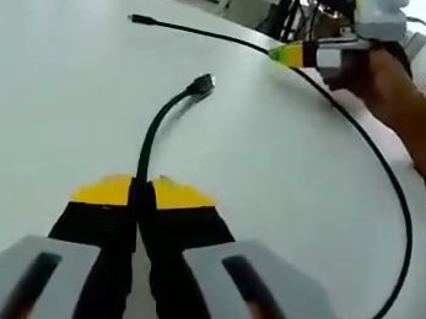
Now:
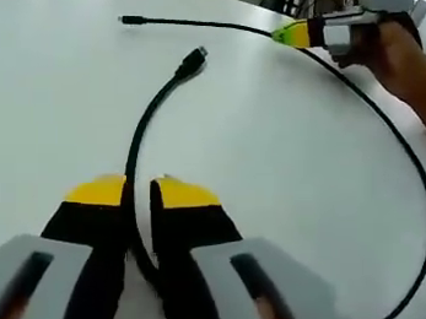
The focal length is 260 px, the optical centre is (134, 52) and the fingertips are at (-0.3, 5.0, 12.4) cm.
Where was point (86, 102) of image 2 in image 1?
[87, 108]
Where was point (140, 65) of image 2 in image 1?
[140, 77]
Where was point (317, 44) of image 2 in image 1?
[310, 65]
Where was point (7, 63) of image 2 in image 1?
[10, 64]
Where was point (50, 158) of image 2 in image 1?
[51, 159]
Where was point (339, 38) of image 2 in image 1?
[330, 61]
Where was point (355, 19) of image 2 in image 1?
[348, 44]
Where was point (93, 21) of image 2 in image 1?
[98, 31]
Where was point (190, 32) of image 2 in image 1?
[189, 49]
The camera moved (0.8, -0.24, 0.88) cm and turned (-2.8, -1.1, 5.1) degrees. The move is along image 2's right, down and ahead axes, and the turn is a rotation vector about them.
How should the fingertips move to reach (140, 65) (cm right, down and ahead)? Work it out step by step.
Same point in image 1: (140, 77)
Lens distortion: small
Without the rotation = (140, 77) rotated by (2.8, 1.1, -5.1) degrees = (147, 63)
Parallax in x = 147 - 140 = 7 px, too small to triangulate
Depth by eye ~ 25.8 cm
Right of the camera = (x - centre x) * depth / focal length = (140 - 134) * 25.8 / 260 = 0.6 cm
Down from the camera = (y - centre y) * depth / focal length = (65 - 52) * 25.8 / 260 = 1.3 cm
Offset = (right, down, depth) - fingertips = (0.6, 1.3, 25.8) - (-0.3, 5.0, 12.4) = (0.9, -3.7, 13.4) cm
Between the fingers? no
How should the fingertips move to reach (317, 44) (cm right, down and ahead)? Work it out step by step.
Same point in image 1: (310, 65)
Lens distortion: too large to triangulate
Depth by eye ~ 23.1 cm
Right of the camera ~ 19.9 cm
Down from the camera ~ -0.8 cm
Offset = (right, down, depth) - fingertips = (19.9, -0.8, 23.1) - (-0.3, 5.0, 12.4) = (20.2, -5.8, 10.7) cm
Between the fingers? no
